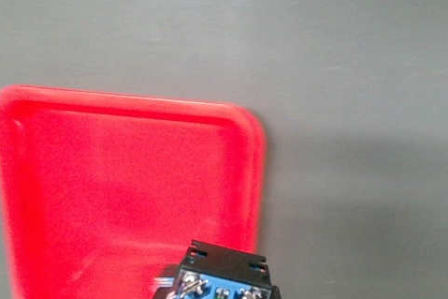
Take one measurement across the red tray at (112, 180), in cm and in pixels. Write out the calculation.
True size ≈ 27.1 cm
Edge pixels: (3, 216), (257, 221)
Size in the image = sqrt((257 - 3)^2 + (221 - 216)^2) = 254 px
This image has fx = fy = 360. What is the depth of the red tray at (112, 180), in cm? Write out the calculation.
Distance from the camera = focal length * true size / size in the image = 360 * 27.1 / 254 = 38.4 cm
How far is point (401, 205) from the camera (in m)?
0.363
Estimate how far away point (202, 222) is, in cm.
39.1
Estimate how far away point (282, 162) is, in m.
0.362
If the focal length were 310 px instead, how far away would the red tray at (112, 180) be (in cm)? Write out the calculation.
Distance from the camera = focal length * true size / size in the image = 310 * 27.1 / 254 = 33.1 cm
